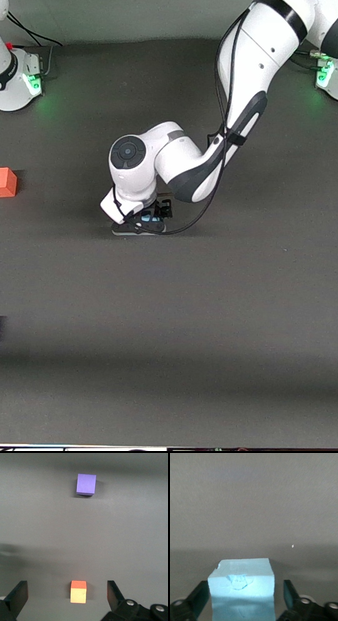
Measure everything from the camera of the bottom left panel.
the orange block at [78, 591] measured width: 6.1 cm.
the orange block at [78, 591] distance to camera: 52.1 cm.
